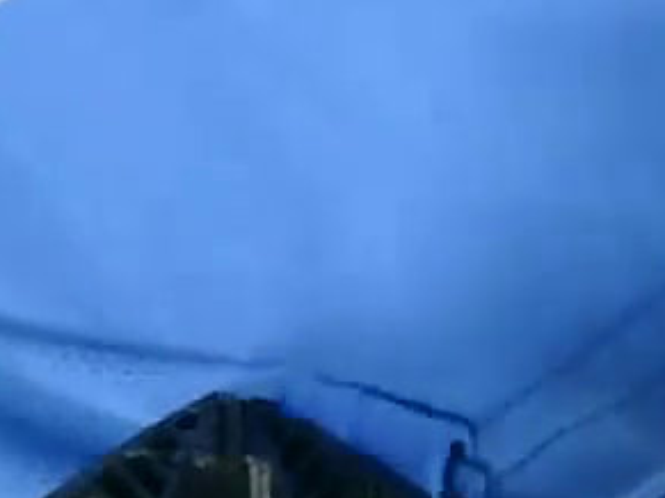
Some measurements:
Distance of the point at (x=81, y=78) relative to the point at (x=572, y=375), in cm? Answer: Straight line: 7.0 cm.
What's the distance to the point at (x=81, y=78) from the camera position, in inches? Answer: The point at (x=81, y=78) sits about 4.8 in away.
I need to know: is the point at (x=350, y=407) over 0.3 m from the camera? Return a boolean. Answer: false
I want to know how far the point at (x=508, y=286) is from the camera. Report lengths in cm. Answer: Maybe 12.5 cm.
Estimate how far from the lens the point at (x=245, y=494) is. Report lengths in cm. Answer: It's 12.2 cm away.
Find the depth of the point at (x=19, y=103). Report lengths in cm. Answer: I'd estimate 12.4 cm.
